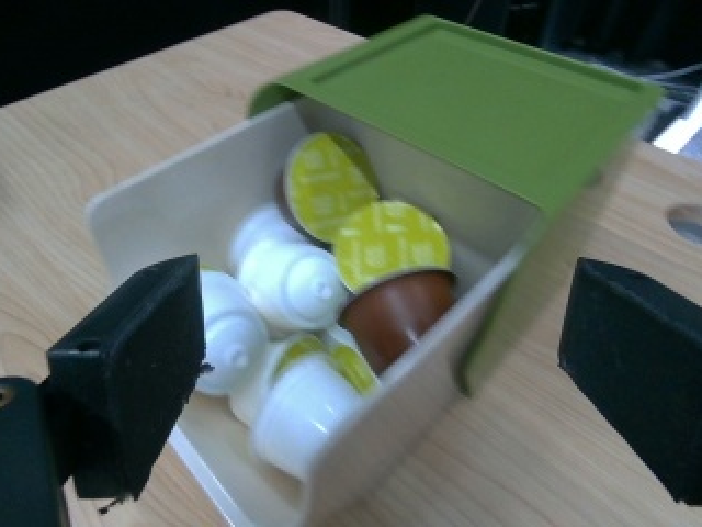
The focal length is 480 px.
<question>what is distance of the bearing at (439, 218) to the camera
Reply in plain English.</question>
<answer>I can't answer that: there isn't a bearing in the photo.</answer>
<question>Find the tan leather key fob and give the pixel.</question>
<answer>This image doesn't seem to have a tan leather key fob in it.</answer>
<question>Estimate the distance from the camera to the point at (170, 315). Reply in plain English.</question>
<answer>About 3.1 in from the camera.</answer>
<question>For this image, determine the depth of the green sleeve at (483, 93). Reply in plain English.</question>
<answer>Roughly 8.8 in from the viewpoint.</answer>
